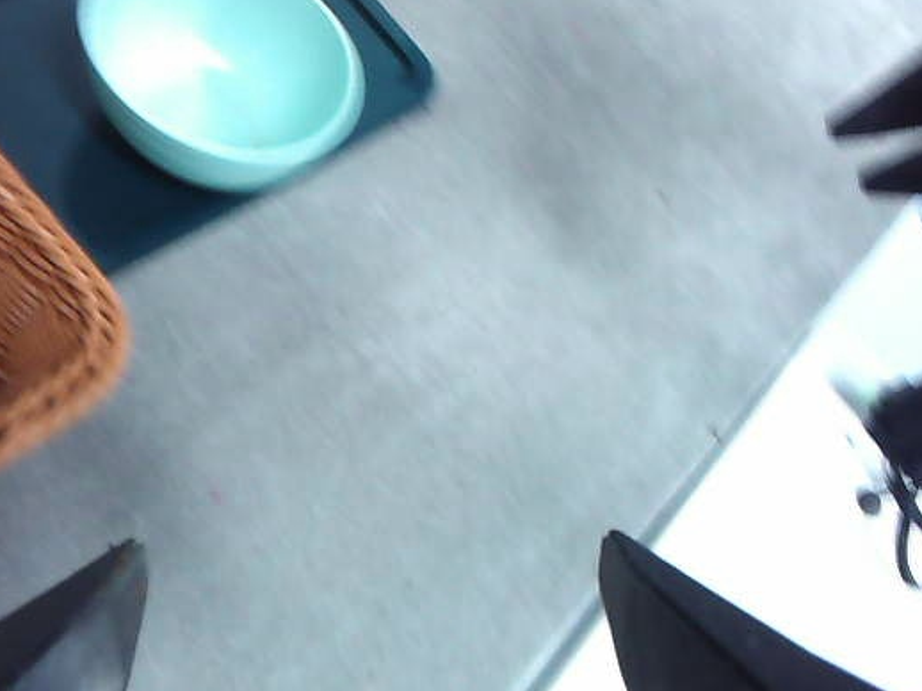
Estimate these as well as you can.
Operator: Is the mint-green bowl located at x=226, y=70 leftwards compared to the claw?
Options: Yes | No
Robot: Yes
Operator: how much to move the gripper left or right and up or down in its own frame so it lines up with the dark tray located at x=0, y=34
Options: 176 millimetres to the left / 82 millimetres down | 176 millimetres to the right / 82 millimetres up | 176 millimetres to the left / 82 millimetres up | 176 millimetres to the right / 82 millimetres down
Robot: 176 millimetres to the left / 82 millimetres up
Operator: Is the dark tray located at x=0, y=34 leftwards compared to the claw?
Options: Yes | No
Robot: Yes
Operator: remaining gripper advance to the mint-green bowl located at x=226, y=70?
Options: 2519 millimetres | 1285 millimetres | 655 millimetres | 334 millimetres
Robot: 334 millimetres
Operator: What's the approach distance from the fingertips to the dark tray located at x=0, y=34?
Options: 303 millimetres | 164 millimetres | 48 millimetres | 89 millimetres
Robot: 303 millimetres
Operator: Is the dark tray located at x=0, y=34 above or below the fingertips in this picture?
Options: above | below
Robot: above
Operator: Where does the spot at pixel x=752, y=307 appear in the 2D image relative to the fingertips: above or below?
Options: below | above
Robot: above
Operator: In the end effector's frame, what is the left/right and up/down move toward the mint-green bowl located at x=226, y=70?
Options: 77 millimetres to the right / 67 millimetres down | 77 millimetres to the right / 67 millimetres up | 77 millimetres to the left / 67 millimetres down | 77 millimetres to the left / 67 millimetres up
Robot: 77 millimetres to the left / 67 millimetres up
